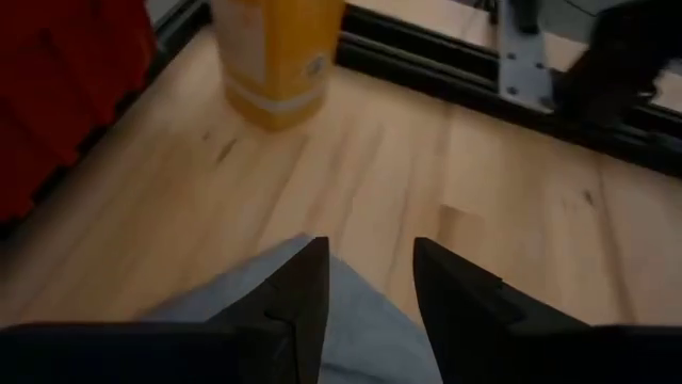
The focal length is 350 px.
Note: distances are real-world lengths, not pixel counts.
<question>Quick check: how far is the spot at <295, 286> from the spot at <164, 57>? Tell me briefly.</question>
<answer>Around 29.5 centimetres.</answer>
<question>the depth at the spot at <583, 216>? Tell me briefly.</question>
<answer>About 27.9 centimetres from the camera.</answer>
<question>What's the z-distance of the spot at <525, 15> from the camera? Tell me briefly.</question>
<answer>Roughly 38.5 centimetres.</answer>
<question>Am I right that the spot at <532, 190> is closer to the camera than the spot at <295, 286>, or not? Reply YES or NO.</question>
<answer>NO</answer>
